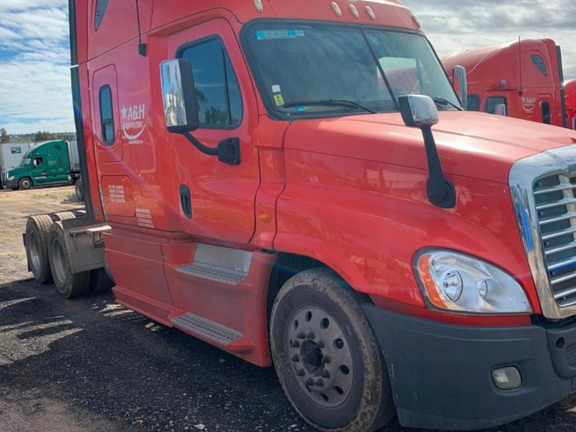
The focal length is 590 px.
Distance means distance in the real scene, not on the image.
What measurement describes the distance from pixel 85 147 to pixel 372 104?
13.6 ft

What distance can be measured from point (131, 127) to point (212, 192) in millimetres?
1564

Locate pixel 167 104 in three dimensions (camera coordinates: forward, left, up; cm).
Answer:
(427, 86, 80)

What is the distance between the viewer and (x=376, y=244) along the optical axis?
323 cm

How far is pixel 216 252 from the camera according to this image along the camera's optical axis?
4918 millimetres

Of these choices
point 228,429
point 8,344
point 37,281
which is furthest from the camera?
point 37,281

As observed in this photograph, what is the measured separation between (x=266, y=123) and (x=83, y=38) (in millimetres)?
3788

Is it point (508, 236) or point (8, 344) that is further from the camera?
point (8, 344)

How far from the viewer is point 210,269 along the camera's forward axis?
4.88 metres

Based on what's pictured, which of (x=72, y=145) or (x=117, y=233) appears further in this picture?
(x=72, y=145)

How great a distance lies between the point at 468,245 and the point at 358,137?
0.97 m

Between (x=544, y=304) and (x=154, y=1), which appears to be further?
(x=154, y=1)

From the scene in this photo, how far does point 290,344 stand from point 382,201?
1172 millimetres

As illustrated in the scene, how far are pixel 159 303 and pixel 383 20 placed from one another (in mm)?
3223

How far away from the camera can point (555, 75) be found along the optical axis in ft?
45.9

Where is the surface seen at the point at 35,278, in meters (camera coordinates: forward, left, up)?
(9.23, 3.85, -0.95)

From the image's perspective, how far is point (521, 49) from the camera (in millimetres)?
13178

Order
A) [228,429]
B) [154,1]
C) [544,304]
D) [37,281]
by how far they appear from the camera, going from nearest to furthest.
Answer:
[544,304]
[228,429]
[154,1]
[37,281]

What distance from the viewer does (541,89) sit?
1350cm

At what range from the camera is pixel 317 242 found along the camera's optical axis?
3.57 metres

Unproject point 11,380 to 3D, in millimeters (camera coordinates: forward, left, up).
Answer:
(5128, 2328, -1387)

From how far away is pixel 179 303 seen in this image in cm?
526

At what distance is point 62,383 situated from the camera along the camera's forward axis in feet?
16.4
